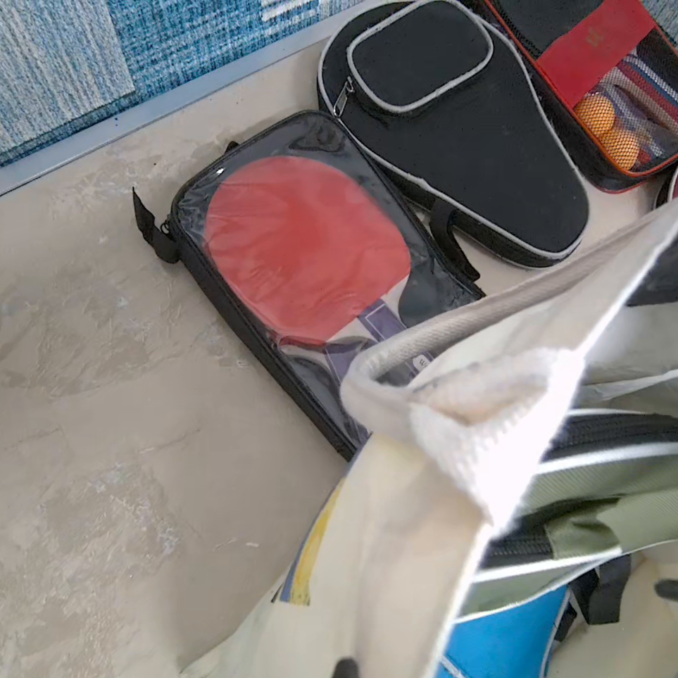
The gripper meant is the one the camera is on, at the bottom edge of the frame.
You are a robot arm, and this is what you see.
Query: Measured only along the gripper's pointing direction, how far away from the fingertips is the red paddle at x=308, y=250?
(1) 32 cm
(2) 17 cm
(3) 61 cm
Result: 1
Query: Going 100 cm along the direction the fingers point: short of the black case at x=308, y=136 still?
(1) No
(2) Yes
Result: 1
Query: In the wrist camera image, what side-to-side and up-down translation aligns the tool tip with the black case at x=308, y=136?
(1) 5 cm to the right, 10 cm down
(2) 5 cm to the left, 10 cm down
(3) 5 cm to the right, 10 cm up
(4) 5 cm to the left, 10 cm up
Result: 4
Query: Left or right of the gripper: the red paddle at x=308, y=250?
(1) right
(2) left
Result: 2
